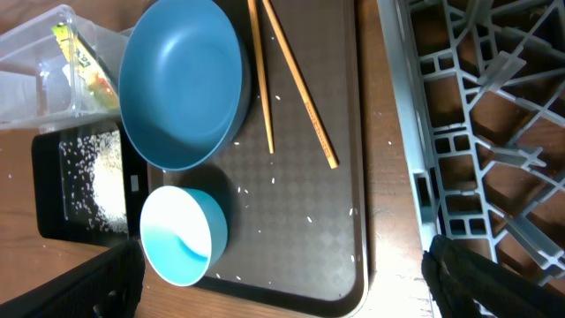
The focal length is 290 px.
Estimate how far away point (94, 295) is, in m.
0.08
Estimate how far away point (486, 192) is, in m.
0.23
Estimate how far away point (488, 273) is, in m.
0.07
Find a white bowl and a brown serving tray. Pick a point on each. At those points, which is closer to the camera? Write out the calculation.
White bowl: at (181, 238), depth ≈ 39.5 cm
Brown serving tray: at (344, 222), depth ≈ 28.6 cm
Depths: 28.6 < 39.5
Closer: brown serving tray
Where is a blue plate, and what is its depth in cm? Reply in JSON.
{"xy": [181, 84], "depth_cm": 37.9}
